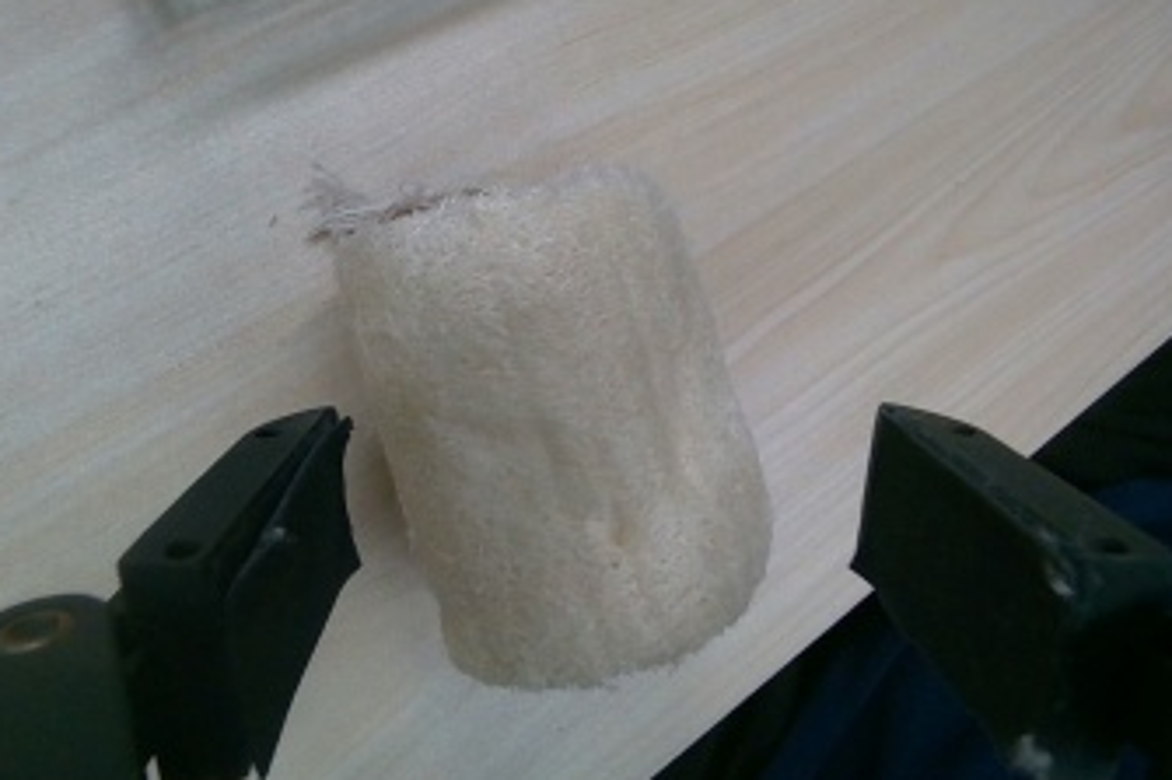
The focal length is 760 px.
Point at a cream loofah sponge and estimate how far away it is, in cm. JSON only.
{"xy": [572, 442], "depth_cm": 11.3}
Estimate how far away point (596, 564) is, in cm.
11.5
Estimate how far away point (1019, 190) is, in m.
0.22
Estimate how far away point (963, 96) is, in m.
0.21
